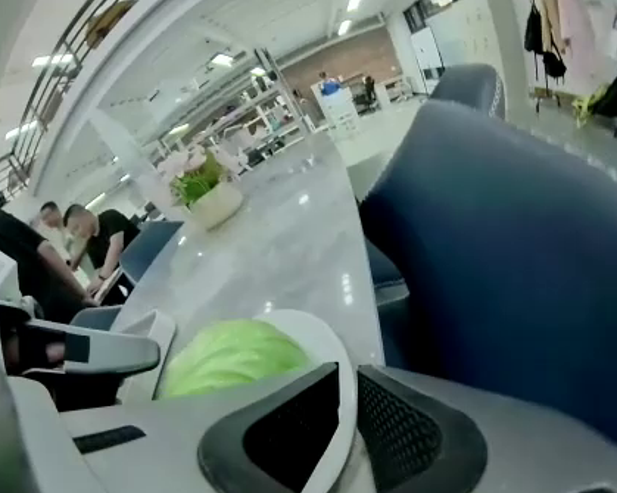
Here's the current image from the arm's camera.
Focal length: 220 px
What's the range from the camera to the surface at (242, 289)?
26.3 cm.
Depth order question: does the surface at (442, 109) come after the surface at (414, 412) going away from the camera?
Yes.
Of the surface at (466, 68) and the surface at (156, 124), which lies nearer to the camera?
The surface at (466, 68).
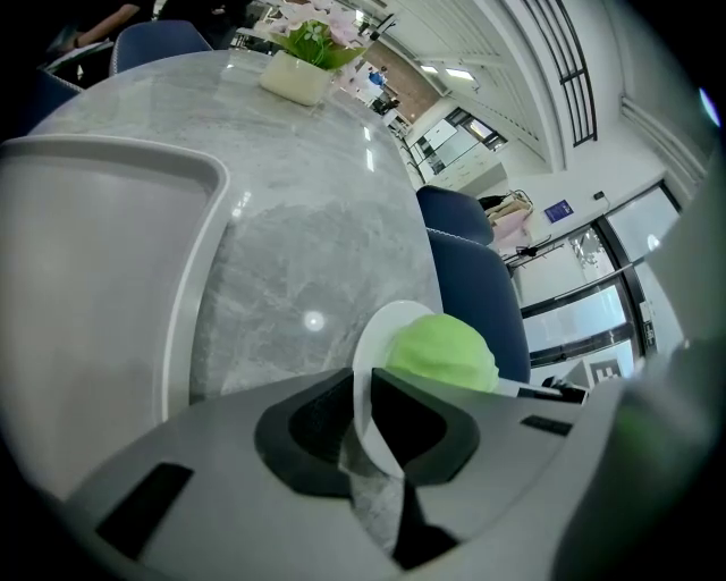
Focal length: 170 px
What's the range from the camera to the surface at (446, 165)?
331.4 cm.
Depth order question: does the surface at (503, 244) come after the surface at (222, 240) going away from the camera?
Yes.
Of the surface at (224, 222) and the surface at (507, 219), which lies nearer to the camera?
The surface at (224, 222).
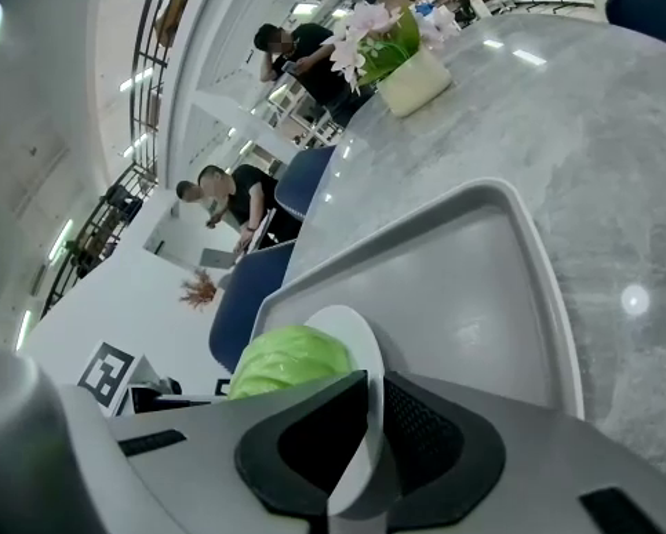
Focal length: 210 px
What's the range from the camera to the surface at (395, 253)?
17.0 cm.
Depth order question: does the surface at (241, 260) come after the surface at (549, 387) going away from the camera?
Yes.
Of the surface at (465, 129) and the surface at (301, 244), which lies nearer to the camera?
The surface at (465, 129).
